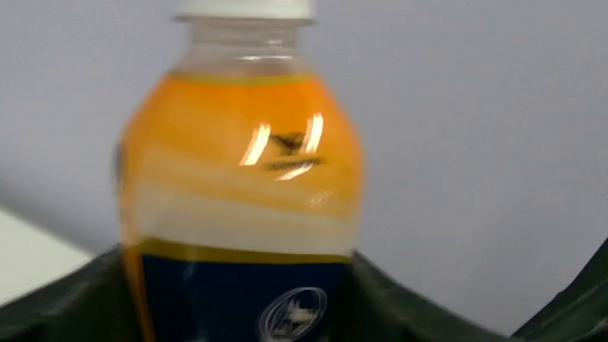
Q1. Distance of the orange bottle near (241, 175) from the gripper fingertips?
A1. 4.8 cm

